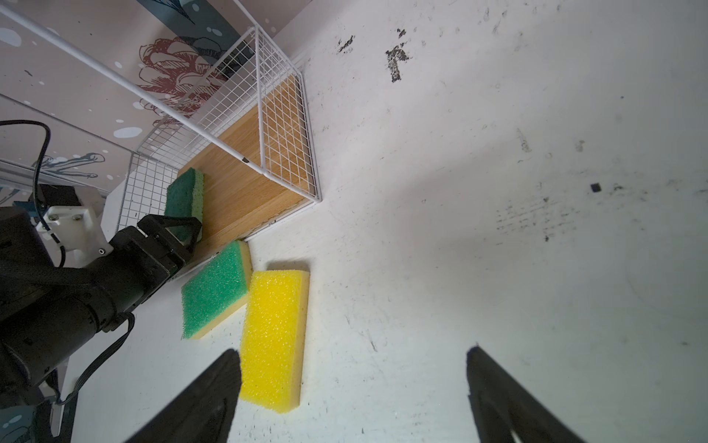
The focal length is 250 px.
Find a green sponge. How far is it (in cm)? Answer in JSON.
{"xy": [215, 291], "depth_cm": 30.4}
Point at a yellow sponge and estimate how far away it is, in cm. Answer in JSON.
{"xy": [276, 309], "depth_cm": 24.7}
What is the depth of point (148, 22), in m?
0.42
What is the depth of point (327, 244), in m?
0.26
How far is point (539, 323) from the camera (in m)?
0.16
